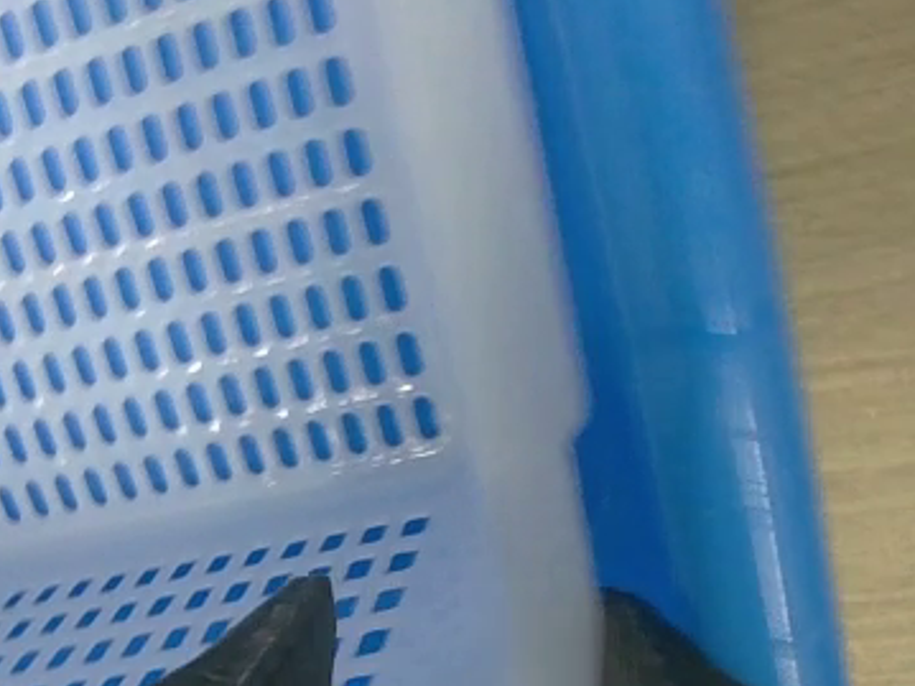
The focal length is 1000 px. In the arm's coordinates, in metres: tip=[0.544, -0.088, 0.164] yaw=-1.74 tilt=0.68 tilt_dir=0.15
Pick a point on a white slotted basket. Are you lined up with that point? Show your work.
White slotted basket: at (105, 279)
Where the gripper would land, going straight down: (553, 472)
Gap right in the image ≈ -0.112 m
Gap up in the image ≈ 0.042 m
Image right, in the arm's axes = (cos(yaw), sin(yaw)) = (cos(-1.74), sin(-1.74)) = (-0.168, -0.986)
Image up, in the arm's axes = (-sin(yaw), cos(yaw)) = (0.986, -0.168)
Move = gap right × image right + gap up × image up = -0.112 × (-0.168, -0.986) + 0.042 × (0.986, -0.168) = (0.060, 0.103) m
Goal = tip + move = (0.544, -0.088) + (0.060, 0.103) = (0.604, 0.015) m
Distance to move = √(0.060² + 0.103²) = 0.119 m
Lined up (within 0.02 m)? 0.119 ≥ 0.02, so no
